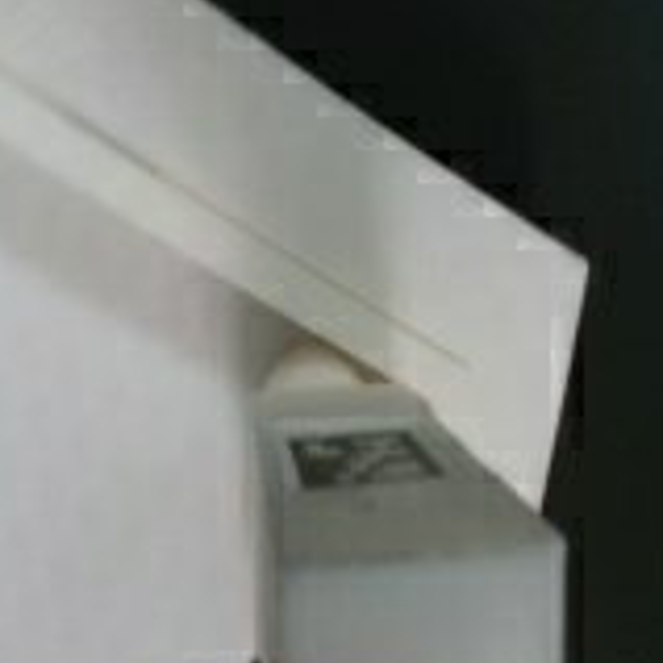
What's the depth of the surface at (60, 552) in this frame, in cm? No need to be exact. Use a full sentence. The distance from the camera to the surface at (60, 552) is 16 cm.
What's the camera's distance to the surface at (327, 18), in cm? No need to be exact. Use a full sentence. The surface at (327, 18) is at a depth of 16 cm.
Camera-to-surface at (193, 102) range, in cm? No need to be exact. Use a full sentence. The image puts the surface at (193, 102) at a depth of 13 cm.
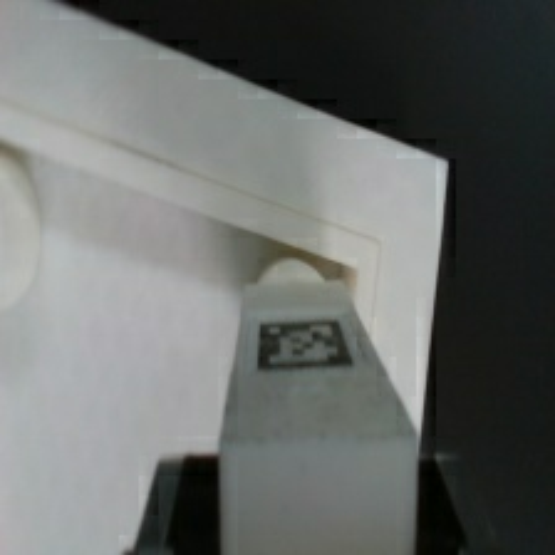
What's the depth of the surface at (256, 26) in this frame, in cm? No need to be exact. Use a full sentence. The distance from the camera to the surface at (256, 26) is 16 cm.
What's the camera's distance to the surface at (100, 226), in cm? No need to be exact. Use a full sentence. The surface at (100, 226) is at a depth of 15 cm.
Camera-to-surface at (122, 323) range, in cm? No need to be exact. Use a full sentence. The image puts the surface at (122, 323) at a depth of 16 cm.
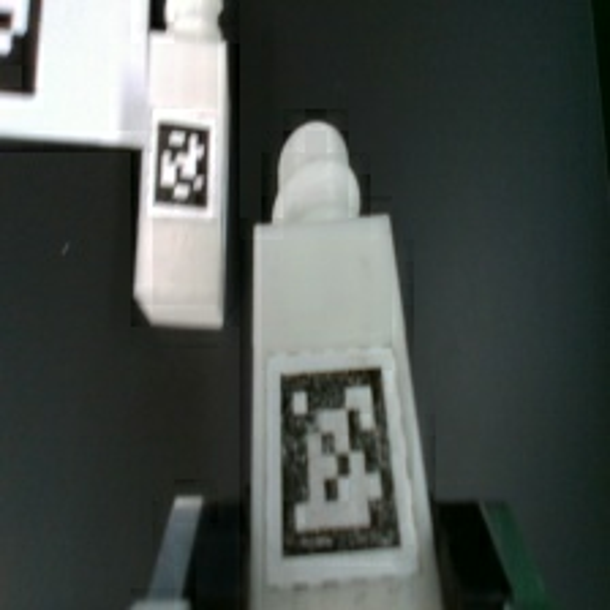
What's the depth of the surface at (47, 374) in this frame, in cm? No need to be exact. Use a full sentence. The distance from the camera to the surface at (47, 374) is 18 cm.
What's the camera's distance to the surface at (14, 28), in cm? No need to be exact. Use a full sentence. The surface at (14, 28) is at a depth of 19 cm.
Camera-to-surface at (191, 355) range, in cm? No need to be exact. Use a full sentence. The image puts the surface at (191, 355) at a depth of 19 cm.
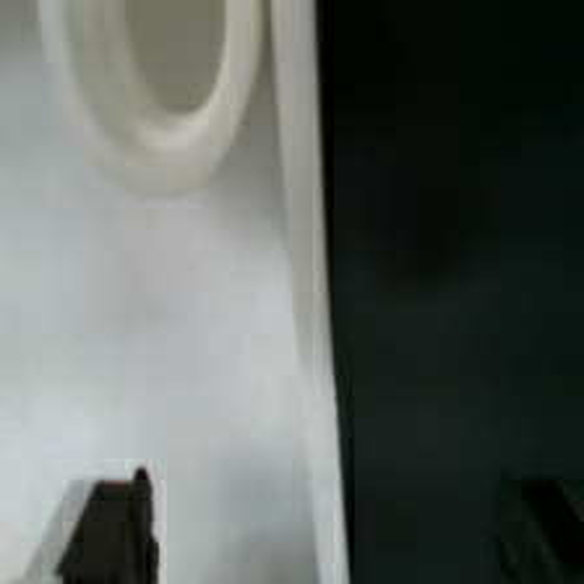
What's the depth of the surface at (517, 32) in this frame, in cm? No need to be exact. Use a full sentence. The distance from the camera to the surface at (517, 32) is 9 cm.
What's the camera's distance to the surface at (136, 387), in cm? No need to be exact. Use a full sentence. The surface at (136, 387) is at a depth of 11 cm.
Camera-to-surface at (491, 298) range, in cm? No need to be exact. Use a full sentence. The image puts the surface at (491, 298) at a depth of 10 cm.
